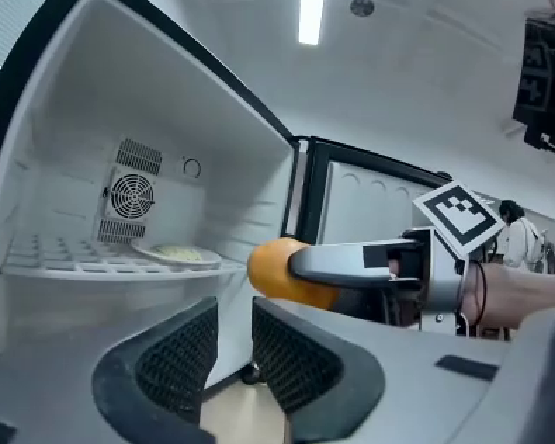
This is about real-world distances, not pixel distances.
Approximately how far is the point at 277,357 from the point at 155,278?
0.615 feet

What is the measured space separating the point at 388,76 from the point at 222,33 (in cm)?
232.9

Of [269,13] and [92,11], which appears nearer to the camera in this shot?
[92,11]

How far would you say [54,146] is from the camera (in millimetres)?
187

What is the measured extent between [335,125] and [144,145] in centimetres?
270.4

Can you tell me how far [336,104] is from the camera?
255.0cm

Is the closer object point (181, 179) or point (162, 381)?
point (162, 381)

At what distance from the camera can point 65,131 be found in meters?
0.195

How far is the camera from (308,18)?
1378 millimetres

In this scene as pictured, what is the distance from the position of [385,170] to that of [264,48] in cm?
290.1

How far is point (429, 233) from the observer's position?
0.531 ft

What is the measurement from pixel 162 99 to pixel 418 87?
3.524m

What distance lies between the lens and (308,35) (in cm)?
157.9

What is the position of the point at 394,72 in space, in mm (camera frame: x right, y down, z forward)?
(1690, -1943, 2374)

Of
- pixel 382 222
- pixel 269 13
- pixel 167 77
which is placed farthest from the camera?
pixel 269 13

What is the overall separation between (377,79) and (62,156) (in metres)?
3.418

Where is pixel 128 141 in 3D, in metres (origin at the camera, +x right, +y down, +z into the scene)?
(-0.255, -0.137, 0.291)

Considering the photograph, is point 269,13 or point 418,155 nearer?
point 269,13

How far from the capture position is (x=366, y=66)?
2.375 meters

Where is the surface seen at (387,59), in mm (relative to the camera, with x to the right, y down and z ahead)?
(1542, -2028, 2226)

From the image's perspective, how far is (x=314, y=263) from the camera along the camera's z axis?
17.5cm

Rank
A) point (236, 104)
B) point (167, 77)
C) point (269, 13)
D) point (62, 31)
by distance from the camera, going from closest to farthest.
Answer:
point (62, 31)
point (167, 77)
point (236, 104)
point (269, 13)

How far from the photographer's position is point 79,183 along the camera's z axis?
9.21 inches
